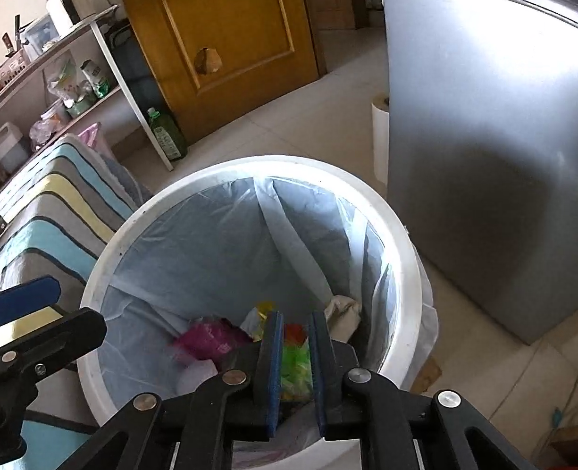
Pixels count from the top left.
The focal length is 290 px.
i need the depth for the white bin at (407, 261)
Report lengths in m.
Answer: Roughly 0.15 meters from the viewpoint.
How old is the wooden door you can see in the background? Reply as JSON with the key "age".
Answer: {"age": "can't tell from the photo"}
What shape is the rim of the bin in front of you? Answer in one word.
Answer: Round
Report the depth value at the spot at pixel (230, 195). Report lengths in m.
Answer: 0.26 meters or so.
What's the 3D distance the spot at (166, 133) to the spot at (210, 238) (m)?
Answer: ~0.97 meters
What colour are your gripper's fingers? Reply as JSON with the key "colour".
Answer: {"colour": "black"}
